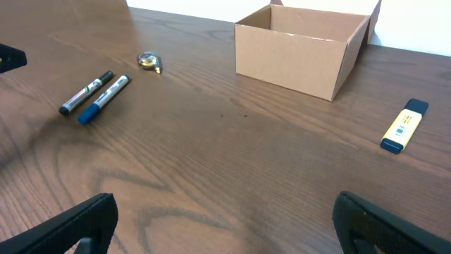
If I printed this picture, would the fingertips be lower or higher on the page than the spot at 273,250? higher
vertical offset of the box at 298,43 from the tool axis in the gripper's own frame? up 4.2 centimeters
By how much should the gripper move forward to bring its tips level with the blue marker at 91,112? 28.5 centimeters
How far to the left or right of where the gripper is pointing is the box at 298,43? right 11.2 centimeters
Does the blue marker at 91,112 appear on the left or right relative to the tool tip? left
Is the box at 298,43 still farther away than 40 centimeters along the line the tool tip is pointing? no
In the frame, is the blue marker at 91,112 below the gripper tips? no
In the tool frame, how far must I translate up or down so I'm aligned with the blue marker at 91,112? down 6.7 centimeters
